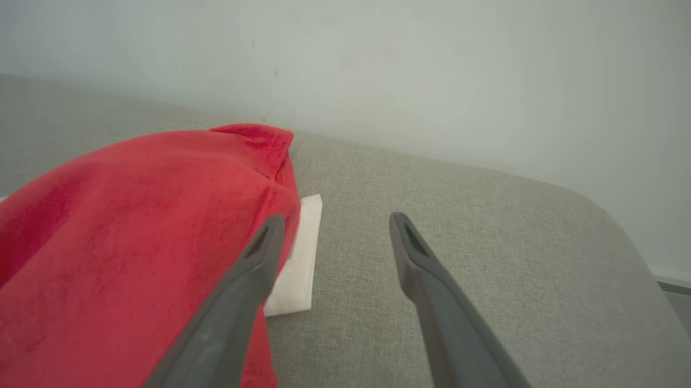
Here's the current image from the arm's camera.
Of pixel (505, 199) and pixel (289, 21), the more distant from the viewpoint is pixel (289, 21).
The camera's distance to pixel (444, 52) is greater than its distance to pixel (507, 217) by 8.5 cm.
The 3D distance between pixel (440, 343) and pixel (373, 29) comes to 39.1 cm.
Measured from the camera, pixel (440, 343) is 6.5 cm away.
